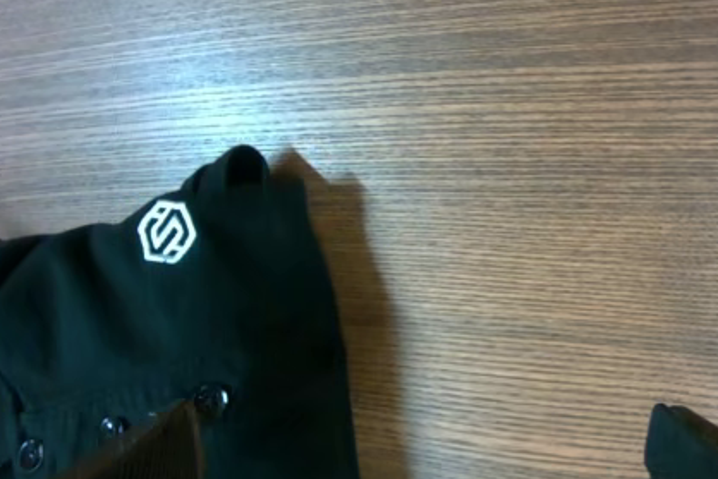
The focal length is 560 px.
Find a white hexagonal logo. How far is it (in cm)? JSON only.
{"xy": [164, 234], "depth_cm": 21.0}
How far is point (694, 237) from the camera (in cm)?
19.2
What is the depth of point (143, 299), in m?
0.213
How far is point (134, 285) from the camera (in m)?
0.216
